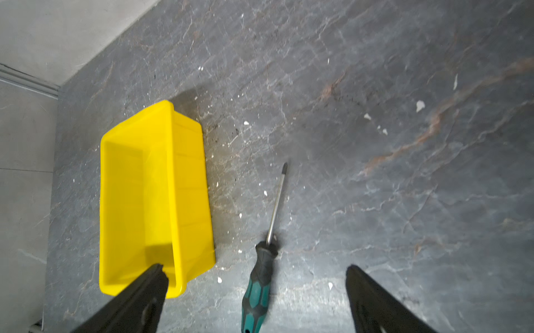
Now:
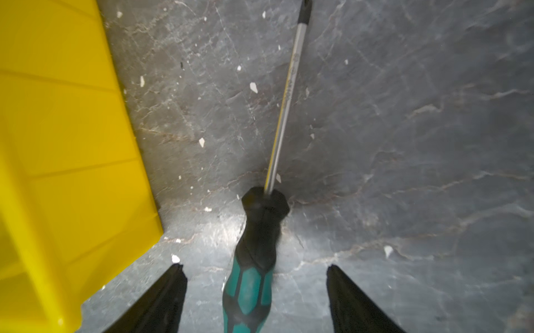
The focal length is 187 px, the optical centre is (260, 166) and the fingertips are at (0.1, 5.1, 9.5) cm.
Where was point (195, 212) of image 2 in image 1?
[233, 252]
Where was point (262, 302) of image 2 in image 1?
[261, 304]
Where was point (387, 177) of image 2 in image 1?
[326, 243]
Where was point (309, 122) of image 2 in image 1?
[289, 211]
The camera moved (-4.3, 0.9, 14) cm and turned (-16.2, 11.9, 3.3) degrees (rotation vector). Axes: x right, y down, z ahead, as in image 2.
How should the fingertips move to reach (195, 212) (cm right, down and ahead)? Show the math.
Match in image 1: (233, 252)
Lens distortion: small, but non-square pixels can throw off triangulation
Estimated depth ~ 14.7 cm
Right of the camera ~ -5.1 cm
Down from the camera ~ 3.3 cm
Offset = (right, down, depth) - fingertips = (-5.1, 3.3, 14.7) - (0.1, 5.1, 9.5) = (-5.2, -1.8, 5.2) cm
Would the fingertips close on that exact spot? no
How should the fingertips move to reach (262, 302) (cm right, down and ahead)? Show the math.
Match in image 1: (261, 304)
Lens distortion: small, but non-square pixels can throw off triangulation
Estimated depth ~ 11.4 cm
Right of the camera ~ 0.2 cm
Down from the camera ~ 7.8 cm
Offset = (right, down, depth) - fingertips = (0.2, 7.8, 11.4) - (0.1, 5.1, 9.5) = (0.1, 2.7, 1.9) cm
Would the fingertips close on that exact spot? no
